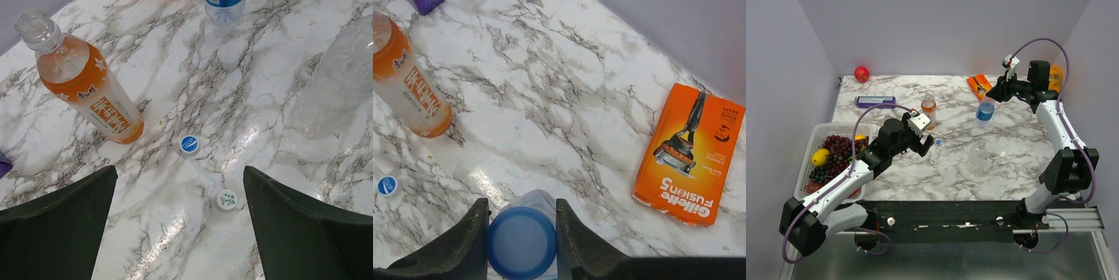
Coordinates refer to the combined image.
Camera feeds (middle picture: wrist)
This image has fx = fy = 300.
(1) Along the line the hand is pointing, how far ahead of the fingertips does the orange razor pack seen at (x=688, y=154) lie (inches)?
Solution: 7.0in
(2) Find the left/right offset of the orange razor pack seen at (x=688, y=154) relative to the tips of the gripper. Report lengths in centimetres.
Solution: right by 20.5cm
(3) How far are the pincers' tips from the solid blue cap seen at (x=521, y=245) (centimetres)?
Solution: 2.9cm
